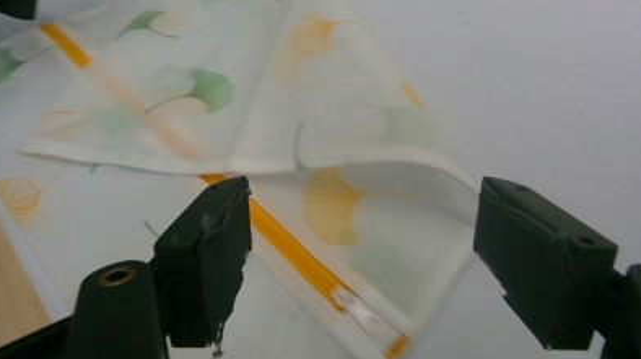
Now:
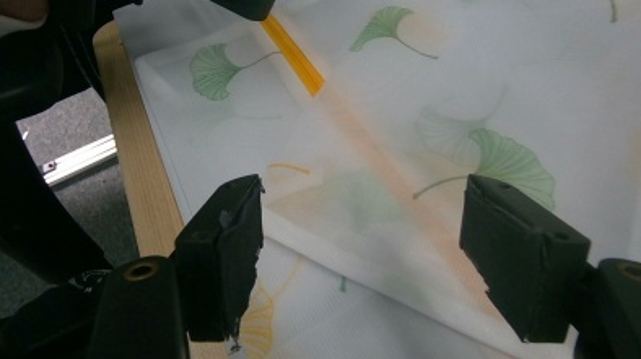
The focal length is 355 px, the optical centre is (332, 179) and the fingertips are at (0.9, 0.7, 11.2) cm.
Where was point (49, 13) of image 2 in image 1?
out of view
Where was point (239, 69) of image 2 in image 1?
[22, 62]
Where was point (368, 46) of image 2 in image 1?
[127, 35]
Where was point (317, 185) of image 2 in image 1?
[80, 119]
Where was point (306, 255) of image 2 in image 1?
[69, 159]
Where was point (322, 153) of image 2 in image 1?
[86, 101]
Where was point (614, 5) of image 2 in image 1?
out of view
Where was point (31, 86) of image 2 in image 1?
out of view
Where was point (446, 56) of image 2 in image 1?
[185, 35]
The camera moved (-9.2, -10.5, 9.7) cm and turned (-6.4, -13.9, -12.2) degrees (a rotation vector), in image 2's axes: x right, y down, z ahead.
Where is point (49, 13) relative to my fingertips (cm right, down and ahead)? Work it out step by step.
Same point in image 1: out of view, so can't triangulate
Depth by eye ≈ 23.2 cm
Right of the camera ≈ -18.7 cm
Down from the camera ≈ -11.0 cm
Offset = (right, down, depth) − fingertips = (-18.7, -11.0, 23.2) − (0.9, 0.7, 11.2) = (-19.6, -11.7, 12.0) cm
Between the fingers? no
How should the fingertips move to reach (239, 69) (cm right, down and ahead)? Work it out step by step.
Same point in image 1: (22, 62)
Lens distortion: small
With the camera's turn undone = (22, 62) rotated by (6.4, 13.9, 12.2) degrees = (169, -11)
Disparity in y = -11 − 69 = -80 px
Pixels from centre = -11 − 179 = -190 px
Depth = (focal length × move down − pixels from centre × move ahead) ÷ disparity = (355 × (-10.5) − (-190) × 9.7) ÷ (-80) = (-3727.5 − (-1843)) ÷ (-80) = -1884.5 ÷ (-80) = 23.6 cm
Right of the camera = (x − centre x) × depth ÷ focal length = (239 − 332) × 23.6 ÷ 355 = -6.2 cm
Down from the camera = (y − centre y) × depth ÷ focal length = (69 − 179) × 23.6 ÷ 355 = -7.3 cm
Offset = (right, down, depth) − fingertips = (-6.2, -7.3, 23.6) − (0.9, 0.7, 11.2) = (-7.1, -8.0, 12.4) cm
Between the fingers? no
